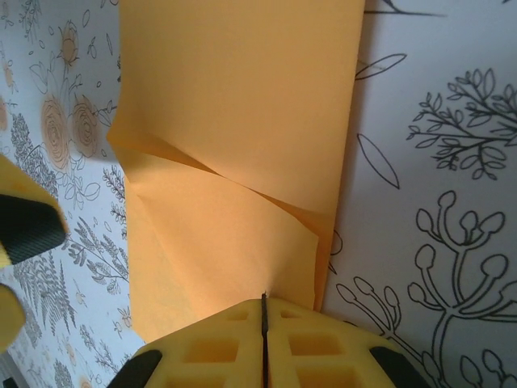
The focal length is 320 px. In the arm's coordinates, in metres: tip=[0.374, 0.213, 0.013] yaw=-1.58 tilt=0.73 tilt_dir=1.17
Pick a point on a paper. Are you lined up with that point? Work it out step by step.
Paper: pixel (242, 97)
Where the gripper would land if lowered straight down: (269, 311)
Offset right in the image: about -0.006 m
Offset up in the image: about 0.062 m
Image right, in the arm's axes = (cos(yaw), sin(yaw)) = (cos(-1.58), sin(-1.58)) = (-0.009, -1.000)
Image up, in the arm's axes = (-sin(yaw), cos(yaw)) = (1.000, -0.009)
Move = offset right * image right + offset up * image up = -0.006 * (-0.009, -1.000) + 0.062 * (1.000, -0.009) = (0.062, 0.005) m
Goal = tip + move = (0.374, 0.213) + (0.062, 0.005) = (0.436, 0.218) m
Distance to move = sqrt(0.062^2 + 0.005^2) = 0.062 m
Lined up (within 0.02 m)? 0.062 >= 0.02, so no
